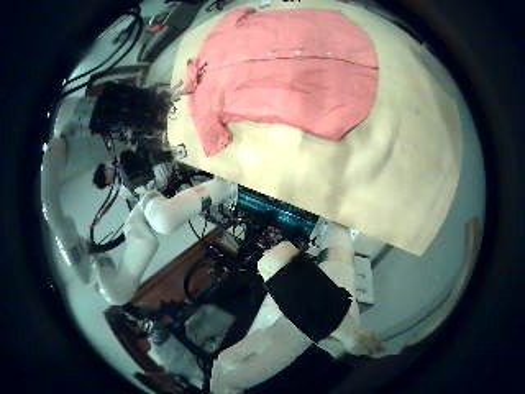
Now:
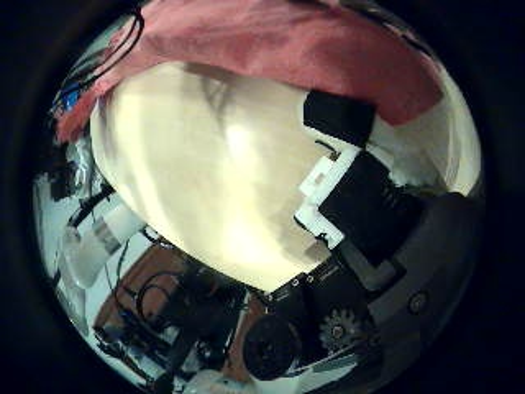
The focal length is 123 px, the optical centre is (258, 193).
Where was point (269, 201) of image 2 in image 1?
[324, 152]
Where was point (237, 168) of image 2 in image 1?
[315, 144]
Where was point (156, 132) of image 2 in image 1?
[285, 133]
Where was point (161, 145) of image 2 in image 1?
[286, 138]
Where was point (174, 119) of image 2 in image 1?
[295, 130]
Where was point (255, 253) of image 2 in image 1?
[318, 178]
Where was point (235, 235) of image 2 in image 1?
[312, 169]
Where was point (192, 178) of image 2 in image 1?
[299, 148]
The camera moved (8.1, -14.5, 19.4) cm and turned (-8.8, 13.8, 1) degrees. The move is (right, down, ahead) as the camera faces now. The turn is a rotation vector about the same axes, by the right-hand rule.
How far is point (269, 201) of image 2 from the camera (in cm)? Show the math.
Same point in image 1: (324, 152)
Lens distortion: too large to triangulate
Depth by eye ≈ 7.7 cm
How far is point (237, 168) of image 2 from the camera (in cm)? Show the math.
Same point in image 1: (315, 144)
Lens distortion: too large to triangulate
Depth by eye ≈ 7.2 cm
